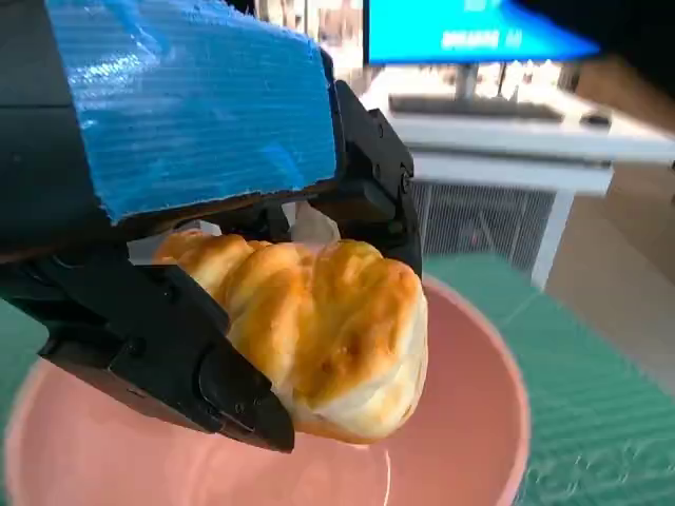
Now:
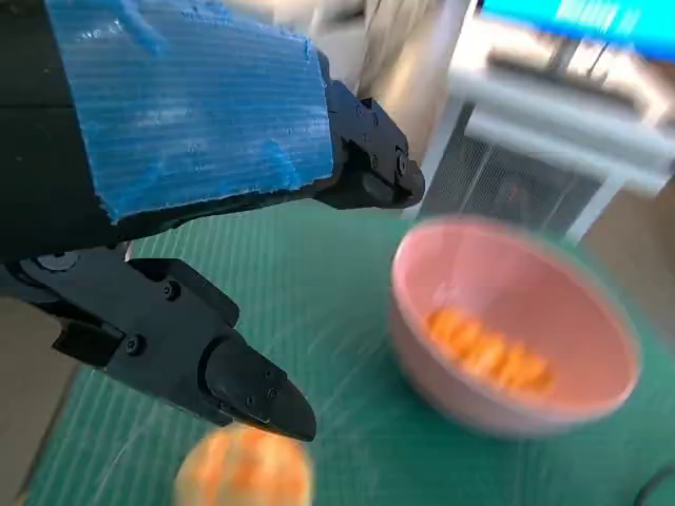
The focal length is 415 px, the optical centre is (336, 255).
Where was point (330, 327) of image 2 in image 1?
hidden
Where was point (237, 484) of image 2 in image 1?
out of view
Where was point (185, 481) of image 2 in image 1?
out of view
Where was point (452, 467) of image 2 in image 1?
out of view
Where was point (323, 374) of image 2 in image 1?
out of view
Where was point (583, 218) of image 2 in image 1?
[547, 240]
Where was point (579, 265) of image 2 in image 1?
[519, 284]
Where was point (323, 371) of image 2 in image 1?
out of view
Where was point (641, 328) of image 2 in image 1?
[620, 352]
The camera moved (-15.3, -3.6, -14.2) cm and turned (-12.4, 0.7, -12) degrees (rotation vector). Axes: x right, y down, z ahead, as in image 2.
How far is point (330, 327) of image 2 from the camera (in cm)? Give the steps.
Same point in image 1: hidden, so can't triangulate
Estimated depth ≈ 38.3 cm
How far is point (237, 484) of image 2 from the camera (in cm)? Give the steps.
Same point in image 1: out of view, so can't triangulate
Estimated depth ≈ 22.8 cm
